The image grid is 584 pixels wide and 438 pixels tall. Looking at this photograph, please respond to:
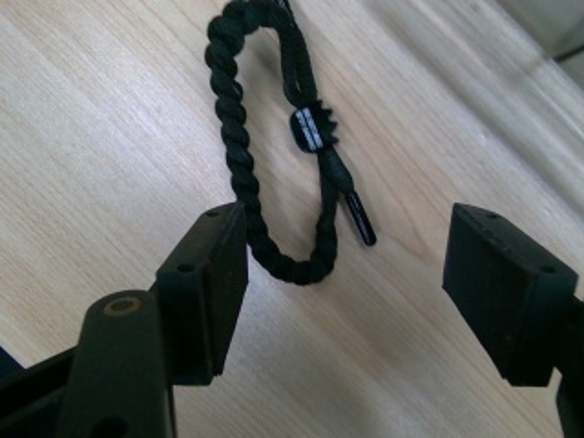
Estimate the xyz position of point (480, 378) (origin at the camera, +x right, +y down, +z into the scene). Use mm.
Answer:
(65, 55, 131)

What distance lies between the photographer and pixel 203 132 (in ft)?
0.431

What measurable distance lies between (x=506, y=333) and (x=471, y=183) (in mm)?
63

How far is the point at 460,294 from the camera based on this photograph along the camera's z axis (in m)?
0.089

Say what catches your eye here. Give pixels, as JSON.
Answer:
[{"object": "black twisted-cord bracelet", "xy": [281, 154]}]

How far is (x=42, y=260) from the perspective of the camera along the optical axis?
14.6cm

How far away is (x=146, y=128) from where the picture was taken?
0.134 m

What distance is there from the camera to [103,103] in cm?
13.5

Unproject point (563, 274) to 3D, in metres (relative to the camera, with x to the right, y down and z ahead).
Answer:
(0.046, 0.009, 0.064)

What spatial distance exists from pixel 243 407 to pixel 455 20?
147mm

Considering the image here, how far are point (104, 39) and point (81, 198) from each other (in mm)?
53

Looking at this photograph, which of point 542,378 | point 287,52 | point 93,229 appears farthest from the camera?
point 93,229

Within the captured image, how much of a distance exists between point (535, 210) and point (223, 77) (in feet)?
0.339

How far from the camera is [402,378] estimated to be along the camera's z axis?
135mm

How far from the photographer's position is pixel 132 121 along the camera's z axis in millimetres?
134

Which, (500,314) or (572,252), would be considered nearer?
(500,314)

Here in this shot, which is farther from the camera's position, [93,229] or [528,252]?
[93,229]

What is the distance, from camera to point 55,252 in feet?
0.475
